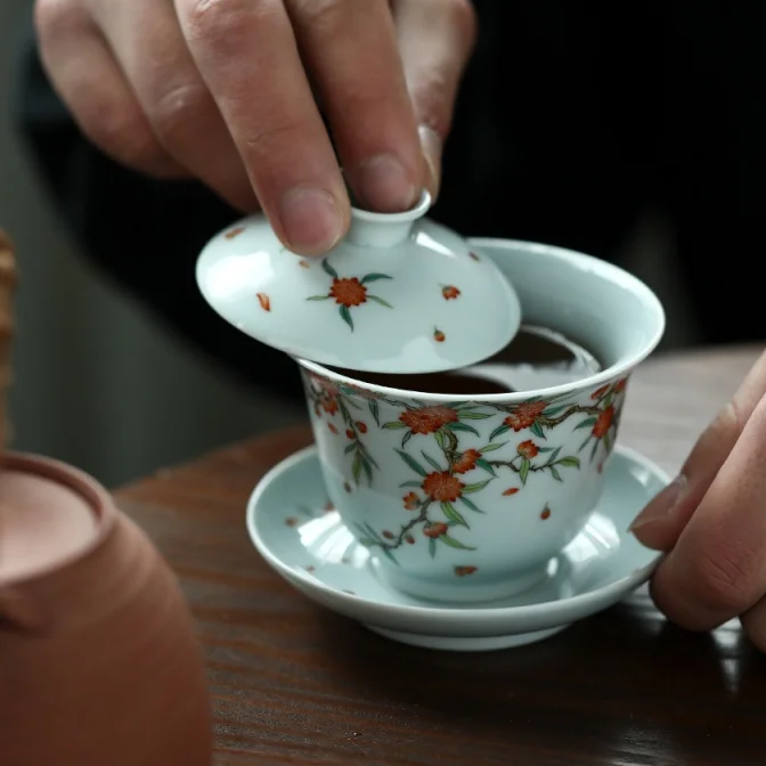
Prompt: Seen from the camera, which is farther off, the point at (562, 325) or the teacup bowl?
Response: point at (562, 325)

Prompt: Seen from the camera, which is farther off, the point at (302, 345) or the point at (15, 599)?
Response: point at (302, 345)

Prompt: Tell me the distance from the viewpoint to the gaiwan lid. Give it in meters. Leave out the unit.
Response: 0.491

